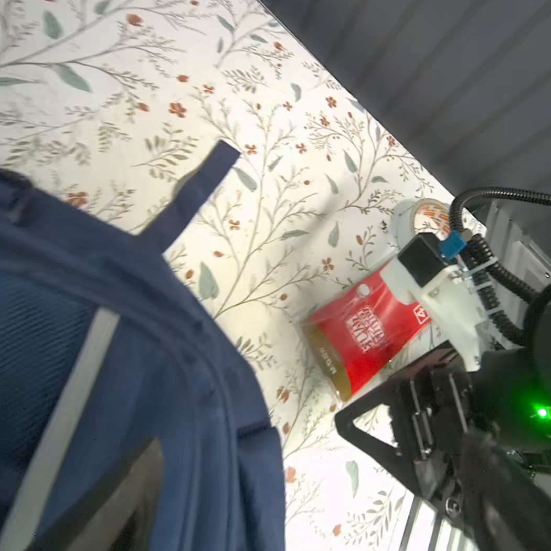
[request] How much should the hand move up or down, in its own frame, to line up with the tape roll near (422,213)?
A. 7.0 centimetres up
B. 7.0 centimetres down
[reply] B. 7.0 centimetres down
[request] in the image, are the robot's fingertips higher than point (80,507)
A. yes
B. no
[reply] A. yes
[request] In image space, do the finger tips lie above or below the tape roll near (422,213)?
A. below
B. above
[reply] A. below
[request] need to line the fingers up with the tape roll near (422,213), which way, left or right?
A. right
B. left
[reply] A. right
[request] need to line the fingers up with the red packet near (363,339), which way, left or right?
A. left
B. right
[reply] B. right
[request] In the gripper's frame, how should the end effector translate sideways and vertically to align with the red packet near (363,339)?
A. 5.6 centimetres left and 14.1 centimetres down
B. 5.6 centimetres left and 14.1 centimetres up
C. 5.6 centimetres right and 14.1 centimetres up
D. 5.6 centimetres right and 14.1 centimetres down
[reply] D. 5.6 centimetres right and 14.1 centimetres down
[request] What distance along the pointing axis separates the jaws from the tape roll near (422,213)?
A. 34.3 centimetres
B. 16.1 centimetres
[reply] A. 34.3 centimetres
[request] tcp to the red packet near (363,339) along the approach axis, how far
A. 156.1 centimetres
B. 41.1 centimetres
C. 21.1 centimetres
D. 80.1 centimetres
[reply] C. 21.1 centimetres
